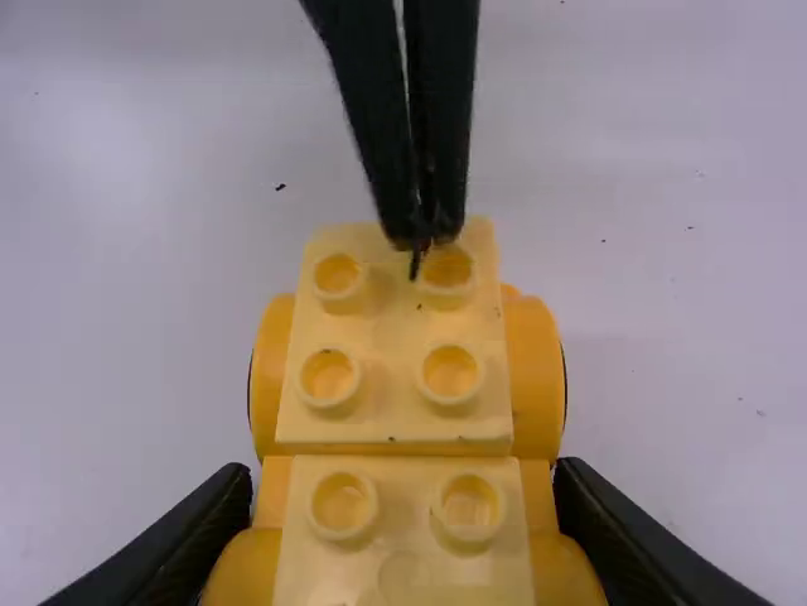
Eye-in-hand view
[INFO] EE-frame delta to the yellow block at x=396, y=362: 0.1 in to the left, 1.4 in up, 0.4 in back.
